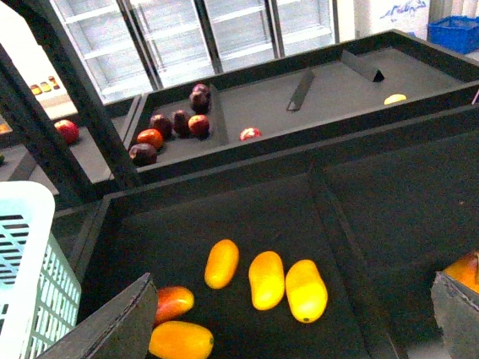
I need to know whether the basket at (x=34, y=287) is less than 10 cm from the hand's fingertips.
no
